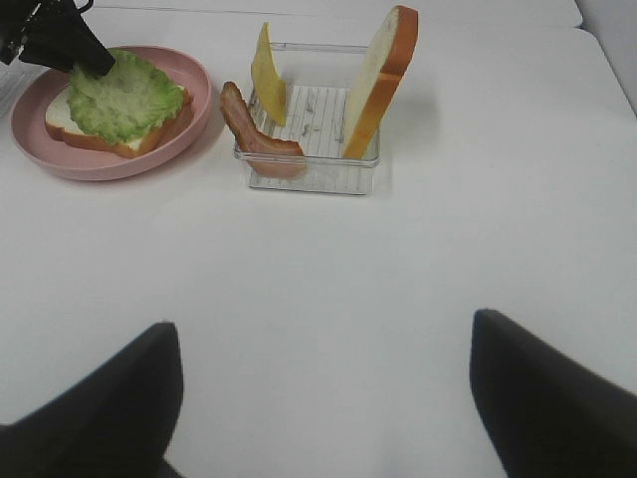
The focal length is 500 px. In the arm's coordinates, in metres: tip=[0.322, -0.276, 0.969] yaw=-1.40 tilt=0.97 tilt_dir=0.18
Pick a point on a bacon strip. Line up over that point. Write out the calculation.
Bacon strip: pixel (251, 139)
Where the gripper would land: below the image
Gap right in the image: about -0.059 m
Gap up in the image: about 0.278 m
Image right, in the arm's axes = (cos(yaw), sin(yaw)) = (cos(-1.40), sin(-1.40)) = (0.170, -0.985)
Image up, in the arm's axes = (-sin(yaw), cos(yaw)) = (0.985, 0.170)
Move = gap right * image right + gap up * image up = -0.059 * (0.170, -0.985) + 0.278 * (0.985, 0.170) = (0.264, 0.105) m
Goal = tip + move = (0.322, -0.276) + (0.264, 0.105) = (0.586, -0.171) m
Length of the move = sqrt(0.264^2 + 0.105^2) = 0.284 m
Lined up before moving (within 0.02 m)? 0.284 >= 0.02, so no
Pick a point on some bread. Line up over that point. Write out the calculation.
Bread: pixel (390, 50)
Where the gripper would land: below the image
Gap right in the image: about 0.064 m
Gap up in the image: about 0.311 m
Image right, in the arm's axes = (cos(yaw), sin(yaw)) = (cos(-1.40), sin(-1.40)) = (0.170, -0.985)
Image up, in the arm's axes = (-sin(yaw), cos(yaw)) = (0.985, 0.170)
Move = gap right * image right + gap up * image up = 0.064 * (0.170, -0.985) + 0.311 * (0.985, 0.170) = (0.317, -0.010) m
Goal = tip + move = (0.322, -0.276) + (0.317, -0.010) = (0.639, -0.286) m
Length of the move = sqrt(0.317^2 + (-0.010)^2) = 0.317 m
Lined up before moving (within 0.02 m)? 0.317 >= 0.02, so no
